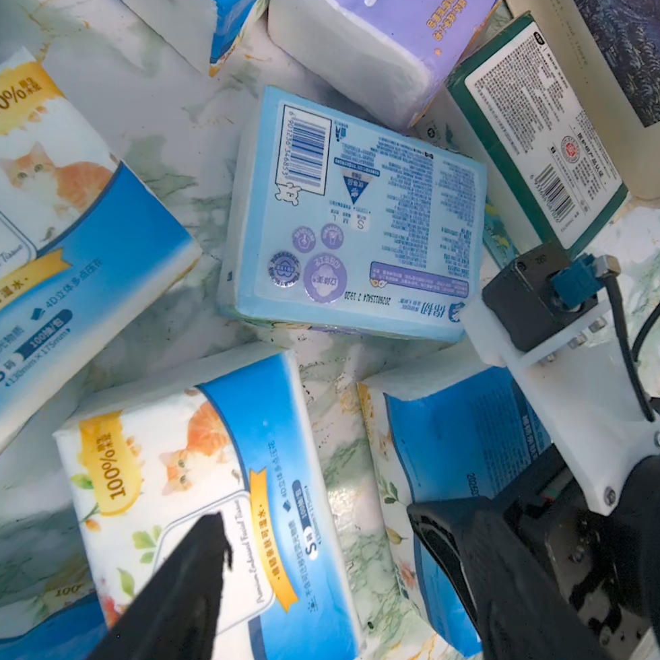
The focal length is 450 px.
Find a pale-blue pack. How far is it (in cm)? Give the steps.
Position in the image: (356, 216)
Opposite edges: (342, 329), (373, 124)
Apparent span = √((373 − 342)² + (329 − 124)²) = 207 px
Real span ≈ 10.0 cm
Depth = focal length × real span / apparent span = 450 × 10.0 / 207 = 21.7 cm
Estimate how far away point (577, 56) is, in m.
0.334
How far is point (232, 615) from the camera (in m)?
0.176
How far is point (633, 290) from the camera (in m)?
0.406
